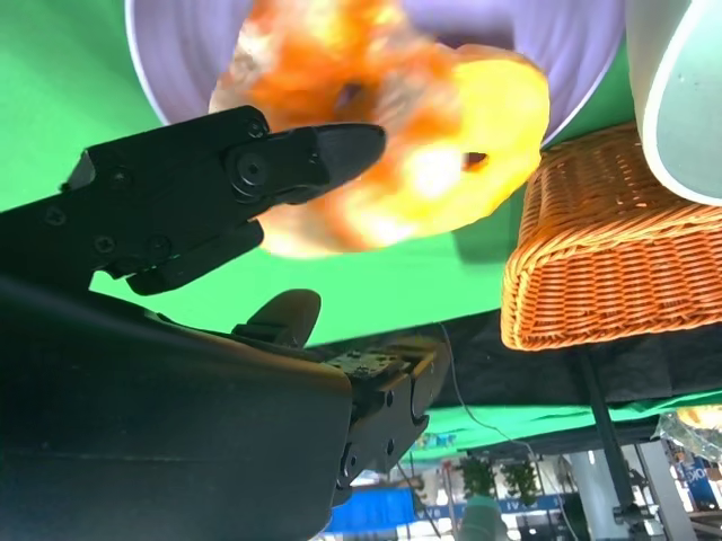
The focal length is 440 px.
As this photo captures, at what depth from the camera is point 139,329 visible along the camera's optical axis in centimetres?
5.6

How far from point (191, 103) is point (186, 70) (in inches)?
0.58

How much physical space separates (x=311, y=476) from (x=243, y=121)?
6.6 cm

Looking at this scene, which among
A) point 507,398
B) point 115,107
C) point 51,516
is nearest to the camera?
point 51,516

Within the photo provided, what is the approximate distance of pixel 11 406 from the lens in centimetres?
4.5

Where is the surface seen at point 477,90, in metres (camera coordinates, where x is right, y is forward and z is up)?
(0.046, 0.180, 0.074)

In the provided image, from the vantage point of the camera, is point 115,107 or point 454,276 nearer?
point 115,107

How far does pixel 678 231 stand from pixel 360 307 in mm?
306

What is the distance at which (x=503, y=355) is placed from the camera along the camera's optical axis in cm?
81.4

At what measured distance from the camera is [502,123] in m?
0.19

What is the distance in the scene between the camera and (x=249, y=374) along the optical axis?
0.211 ft

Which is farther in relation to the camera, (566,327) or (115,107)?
(566,327)

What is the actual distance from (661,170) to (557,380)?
710mm

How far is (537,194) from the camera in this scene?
264 mm

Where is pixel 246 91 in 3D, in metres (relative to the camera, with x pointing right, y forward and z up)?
(-0.040, 0.146, 0.060)

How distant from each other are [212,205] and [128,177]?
0.048 ft

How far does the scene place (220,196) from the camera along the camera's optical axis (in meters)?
0.08

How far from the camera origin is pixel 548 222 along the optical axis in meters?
0.23

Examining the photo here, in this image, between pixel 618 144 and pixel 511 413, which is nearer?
pixel 618 144

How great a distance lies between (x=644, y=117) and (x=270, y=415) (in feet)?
0.41

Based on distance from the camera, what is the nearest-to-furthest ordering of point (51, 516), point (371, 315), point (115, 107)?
1. point (51, 516)
2. point (115, 107)
3. point (371, 315)

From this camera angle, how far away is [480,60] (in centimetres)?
17.7

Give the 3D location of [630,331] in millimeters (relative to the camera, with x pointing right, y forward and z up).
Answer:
(210, 347, -50)
